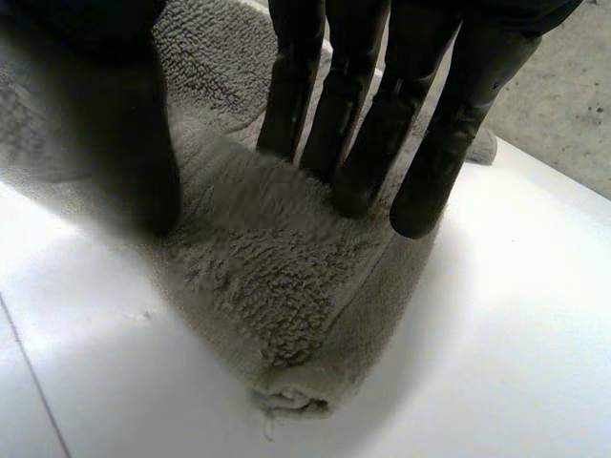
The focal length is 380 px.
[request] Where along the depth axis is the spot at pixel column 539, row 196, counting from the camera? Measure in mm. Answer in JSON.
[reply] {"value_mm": 375}
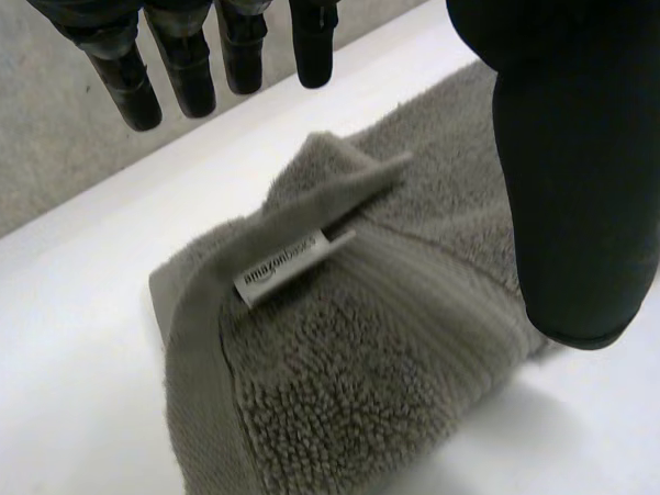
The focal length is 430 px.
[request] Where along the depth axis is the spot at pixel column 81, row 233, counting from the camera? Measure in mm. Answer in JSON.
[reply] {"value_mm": 453}
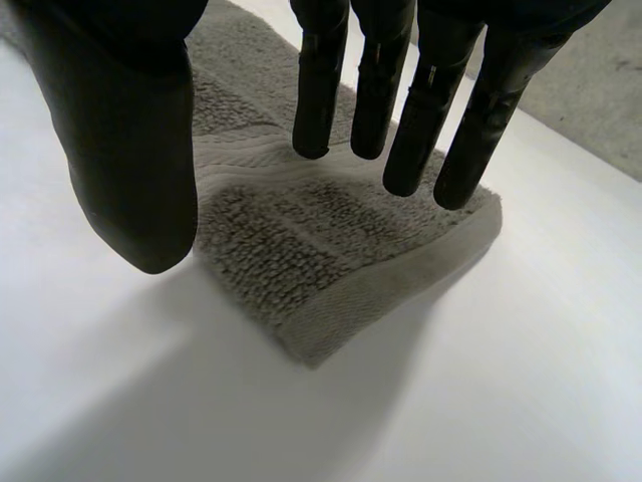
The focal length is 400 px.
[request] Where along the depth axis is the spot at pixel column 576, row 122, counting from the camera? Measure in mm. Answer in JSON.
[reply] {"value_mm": 559}
